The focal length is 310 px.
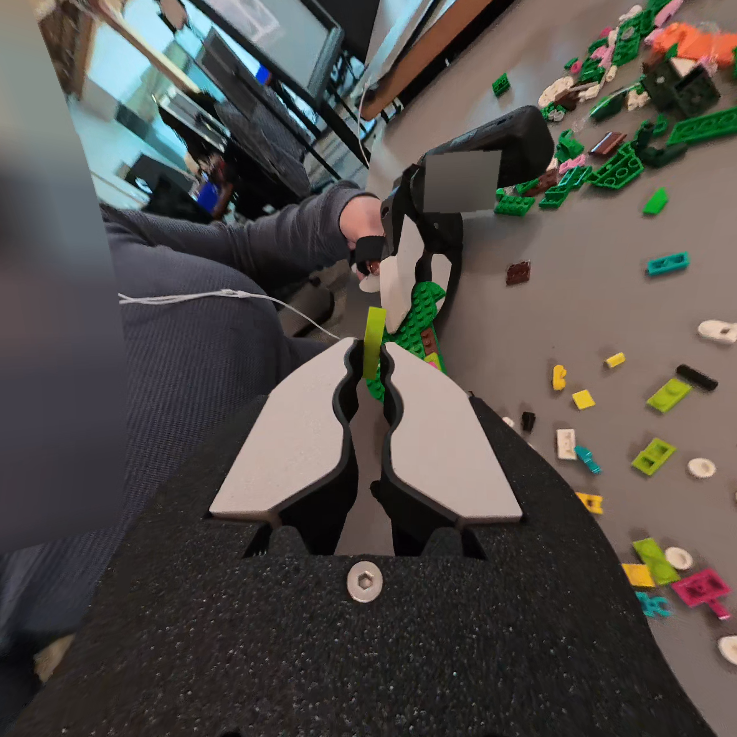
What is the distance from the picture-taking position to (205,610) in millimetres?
46

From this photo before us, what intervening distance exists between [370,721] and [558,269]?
25.4 cm

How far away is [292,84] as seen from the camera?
440mm

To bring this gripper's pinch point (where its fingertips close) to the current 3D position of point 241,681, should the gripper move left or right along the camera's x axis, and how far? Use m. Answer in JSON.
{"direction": "left", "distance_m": 0.017}

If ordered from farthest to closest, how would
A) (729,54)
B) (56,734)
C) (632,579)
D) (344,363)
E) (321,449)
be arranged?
(729,54), (632,579), (344,363), (321,449), (56,734)

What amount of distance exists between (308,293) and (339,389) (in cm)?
45.7

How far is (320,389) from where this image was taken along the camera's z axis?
3.80 inches

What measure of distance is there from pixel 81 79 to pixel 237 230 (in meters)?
6.409

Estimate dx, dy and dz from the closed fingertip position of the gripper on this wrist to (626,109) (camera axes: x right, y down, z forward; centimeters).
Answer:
(19.2, -18.4, 8.8)

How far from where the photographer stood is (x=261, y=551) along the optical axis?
2.37 inches

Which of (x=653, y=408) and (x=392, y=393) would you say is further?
(x=653, y=408)

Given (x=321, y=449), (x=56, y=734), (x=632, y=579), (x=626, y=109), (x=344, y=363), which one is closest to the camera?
(x=56, y=734)

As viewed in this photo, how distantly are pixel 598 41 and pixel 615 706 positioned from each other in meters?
0.428

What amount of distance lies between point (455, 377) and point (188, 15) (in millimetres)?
4577

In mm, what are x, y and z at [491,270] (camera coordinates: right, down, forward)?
(104, -83, 261)

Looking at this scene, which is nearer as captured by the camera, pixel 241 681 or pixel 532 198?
pixel 241 681

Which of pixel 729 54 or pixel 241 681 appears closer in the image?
pixel 241 681

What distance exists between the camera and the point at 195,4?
15.12 inches

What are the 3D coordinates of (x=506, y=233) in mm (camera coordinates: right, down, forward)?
(118, -115, 265)

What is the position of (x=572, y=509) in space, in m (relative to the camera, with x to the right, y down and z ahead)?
(0.042, 0.029, 0.064)

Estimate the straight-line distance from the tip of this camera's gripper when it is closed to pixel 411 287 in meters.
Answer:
0.106

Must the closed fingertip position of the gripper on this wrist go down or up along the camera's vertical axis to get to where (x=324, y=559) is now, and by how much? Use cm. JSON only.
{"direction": "down", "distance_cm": 4.2}

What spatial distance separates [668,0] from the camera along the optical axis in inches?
9.26

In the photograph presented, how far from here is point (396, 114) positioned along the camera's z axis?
0.534m

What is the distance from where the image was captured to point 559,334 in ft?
0.663

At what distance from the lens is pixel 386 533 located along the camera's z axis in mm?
233

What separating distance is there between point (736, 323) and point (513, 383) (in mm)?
103
